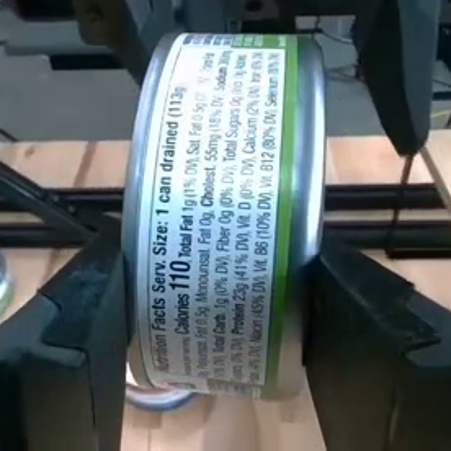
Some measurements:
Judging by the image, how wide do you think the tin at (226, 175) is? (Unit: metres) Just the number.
0.034
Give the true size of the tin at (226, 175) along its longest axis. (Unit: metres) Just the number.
0.070
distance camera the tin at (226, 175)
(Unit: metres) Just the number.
0.091
